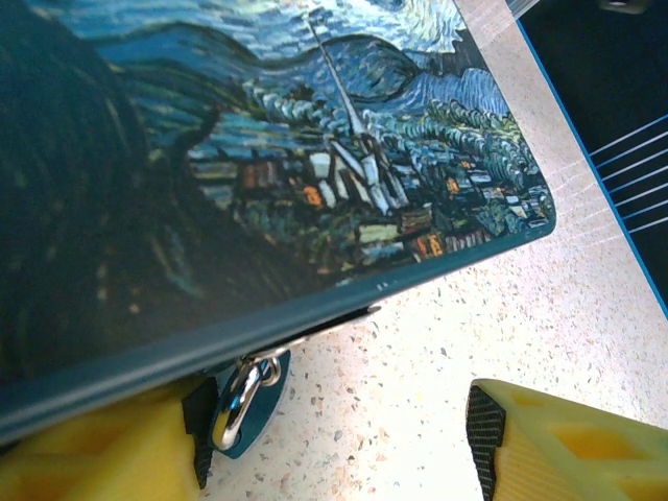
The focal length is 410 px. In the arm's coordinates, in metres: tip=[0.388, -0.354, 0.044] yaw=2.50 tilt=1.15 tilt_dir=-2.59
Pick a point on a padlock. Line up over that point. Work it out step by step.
Padlock: at (243, 391)
Spot straight below the gripper: (272, 414)
Offset right in the picture ≈ -0.021 m
Offset up in the picture ≈ -0.001 m
Picture right, in the arm's axes = (cos(yaw), sin(yaw)) = (cos(2.50), sin(2.50)) = (-0.801, 0.598)
Picture up, in the arm's axes = (-sin(yaw), cos(yaw)) = (-0.598, -0.801)
Move = offset right × picture right + offset up × picture up = -0.021 × (-0.801, 0.598) + (-0.001) × (-0.598, -0.801) = (0.017, -0.012) m
Target = tip + move = (0.388, -0.354) + (0.017, -0.012) = (0.405, -0.366) m
Length of the move = √(0.017² + (-0.012)²) = 0.021 m
Lined up before moving (within 0.02 m)? 0.021 ≥ 0.02, so no
